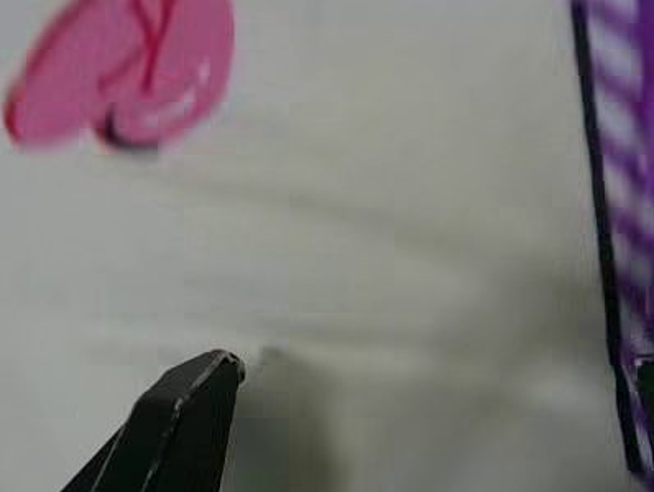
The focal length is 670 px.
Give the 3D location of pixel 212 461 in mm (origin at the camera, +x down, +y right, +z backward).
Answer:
(30, -16, -93)

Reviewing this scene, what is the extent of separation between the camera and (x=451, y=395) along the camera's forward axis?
0.115m

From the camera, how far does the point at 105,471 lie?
0.075m

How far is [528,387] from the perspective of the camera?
0.110 metres

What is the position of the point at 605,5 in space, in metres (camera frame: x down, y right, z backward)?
(-0.042, 0.048, -0.114)

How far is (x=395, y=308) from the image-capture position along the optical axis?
123 millimetres

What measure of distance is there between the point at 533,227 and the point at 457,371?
0.029m

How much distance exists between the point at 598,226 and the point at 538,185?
14 mm

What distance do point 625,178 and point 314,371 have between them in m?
0.065

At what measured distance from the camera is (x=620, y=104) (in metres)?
0.110

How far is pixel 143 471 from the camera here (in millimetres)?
74

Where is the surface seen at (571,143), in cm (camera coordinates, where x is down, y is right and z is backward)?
(-1.8, 4.3, -11.6)

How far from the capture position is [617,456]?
10.0 cm

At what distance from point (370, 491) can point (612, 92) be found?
0.081 meters

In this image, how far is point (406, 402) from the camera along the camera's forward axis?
0.387 ft

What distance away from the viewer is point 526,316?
4.45 inches
